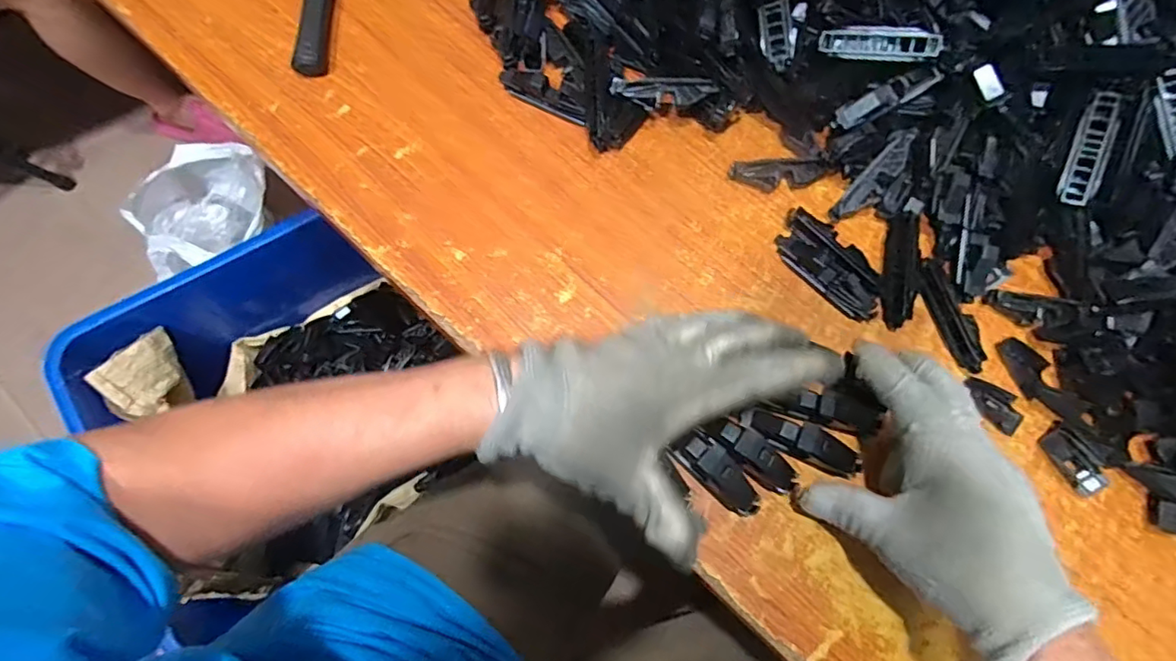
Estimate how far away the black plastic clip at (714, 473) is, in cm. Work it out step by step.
Edge pixels: (681, 437), (757, 510)
Physical size ≈ 6.3 cm
Apparent size = √((757 - 681)² + (510 - 437)²) = 105 px
Focal length ≈ 570 px
Depth = focal length × physical size / apparent size = 570 × 6.3 / 105 = 34.2 cm
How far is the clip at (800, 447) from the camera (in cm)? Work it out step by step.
Edge pixels: (741, 413), (860, 468)
Physical size ≈ 8.0 cm
Apparent size = √((860 - 741)² + (468 - 413)²) = 131 px
Depth = focal length × physical size / apparent size = 570 × 8.0 / 131 = 34.8 cm
